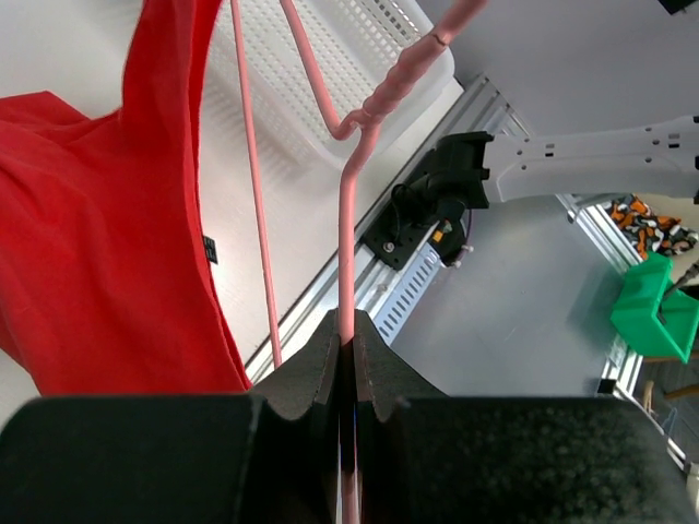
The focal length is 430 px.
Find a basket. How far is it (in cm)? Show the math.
Pixel: (637, 321)
Endpoints: (645, 355), (671, 262)
Span in the image = sqrt((671 - 645)^2 + (355 - 262)^2) = 97 px
Physical span ≈ 17.6 cm
Depth = focal length * physical span / span in the image = 430 * 17.6 / 97 = 78.0 cm
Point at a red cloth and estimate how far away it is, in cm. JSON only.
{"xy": [83, 302], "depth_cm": 33.1}
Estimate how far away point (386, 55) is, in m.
0.596
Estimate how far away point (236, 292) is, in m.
0.469
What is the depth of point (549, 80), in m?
0.684
